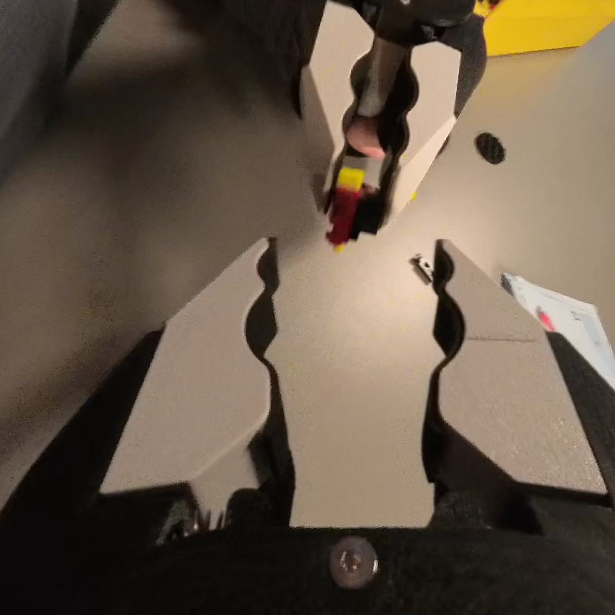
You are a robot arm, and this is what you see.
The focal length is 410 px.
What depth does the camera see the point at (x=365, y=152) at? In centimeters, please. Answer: 25.9 centimeters
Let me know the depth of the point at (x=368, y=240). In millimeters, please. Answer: 271 millimeters
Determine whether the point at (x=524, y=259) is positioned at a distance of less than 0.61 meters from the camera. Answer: Yep
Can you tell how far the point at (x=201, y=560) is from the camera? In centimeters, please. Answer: 5.5 centimeters
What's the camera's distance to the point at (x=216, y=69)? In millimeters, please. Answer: 273 millimeters
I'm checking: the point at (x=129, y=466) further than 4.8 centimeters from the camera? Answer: Yep
